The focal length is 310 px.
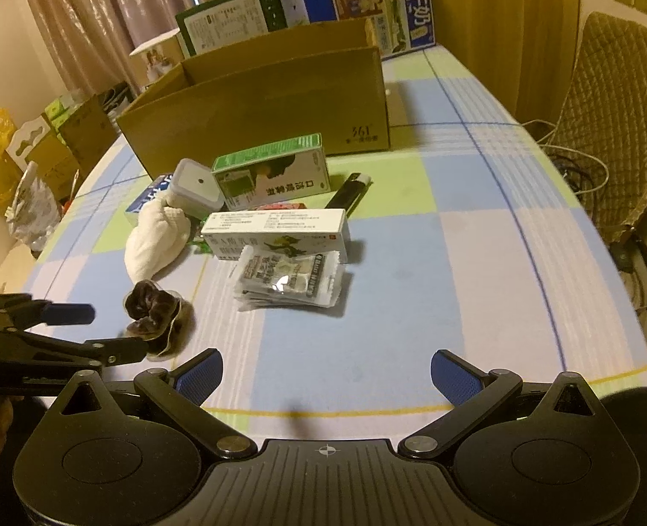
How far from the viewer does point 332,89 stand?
300mm

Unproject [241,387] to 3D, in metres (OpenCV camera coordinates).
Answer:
(-0.060, 0.089, 0.214)

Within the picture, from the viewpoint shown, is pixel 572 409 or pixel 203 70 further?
pixel 203 70

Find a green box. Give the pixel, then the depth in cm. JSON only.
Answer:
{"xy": [272, 171], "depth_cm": 31.0}

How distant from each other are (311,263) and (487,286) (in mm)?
138

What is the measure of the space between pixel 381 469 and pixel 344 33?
1.763 ft

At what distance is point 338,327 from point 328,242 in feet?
0.212

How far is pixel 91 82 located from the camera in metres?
1.351

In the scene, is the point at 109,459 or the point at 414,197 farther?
the point at 414,197

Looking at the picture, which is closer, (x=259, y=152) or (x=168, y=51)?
(x=259, y=152)

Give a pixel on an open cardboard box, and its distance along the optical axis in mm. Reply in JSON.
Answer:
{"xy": [264, 99], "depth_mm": 313}

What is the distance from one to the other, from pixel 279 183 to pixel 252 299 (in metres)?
0.131

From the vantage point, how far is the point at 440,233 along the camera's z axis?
26.8 cm

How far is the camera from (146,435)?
5.2 centimetres

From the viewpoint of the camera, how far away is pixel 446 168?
32.2cm

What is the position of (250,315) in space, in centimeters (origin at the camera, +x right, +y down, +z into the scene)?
(-5.9, 4.2, 25.2)

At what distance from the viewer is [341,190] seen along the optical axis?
1.042ft

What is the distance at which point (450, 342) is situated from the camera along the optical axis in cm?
20.5

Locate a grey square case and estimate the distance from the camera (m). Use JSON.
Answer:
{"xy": [195, 186], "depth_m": 0.323}

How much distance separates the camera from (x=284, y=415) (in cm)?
19.6

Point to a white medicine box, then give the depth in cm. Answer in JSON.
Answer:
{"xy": [281, 231], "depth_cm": 25.1}

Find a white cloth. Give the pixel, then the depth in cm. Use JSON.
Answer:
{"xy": [156, 240], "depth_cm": 28.4}

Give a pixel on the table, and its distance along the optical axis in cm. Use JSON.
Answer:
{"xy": [456, 300], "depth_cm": 22.4}
